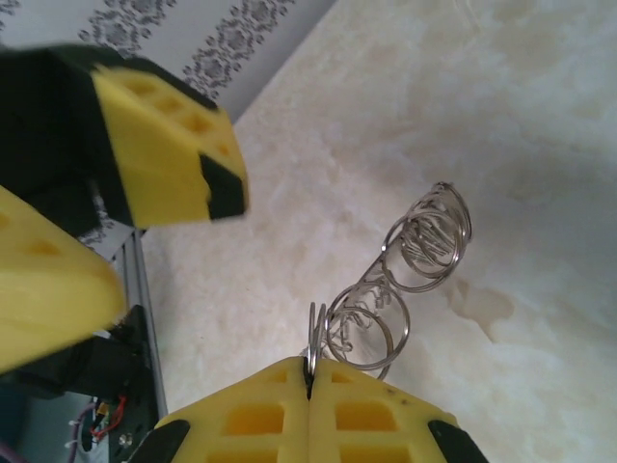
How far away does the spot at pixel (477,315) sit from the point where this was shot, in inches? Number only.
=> 9.0
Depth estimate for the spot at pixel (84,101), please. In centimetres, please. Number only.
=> 12.5
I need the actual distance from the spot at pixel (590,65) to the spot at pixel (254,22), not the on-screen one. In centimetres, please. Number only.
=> 51.3
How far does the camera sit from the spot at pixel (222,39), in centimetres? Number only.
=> 61.0
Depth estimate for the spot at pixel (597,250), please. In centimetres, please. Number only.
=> 20.3
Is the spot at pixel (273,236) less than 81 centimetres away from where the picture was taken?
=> yes
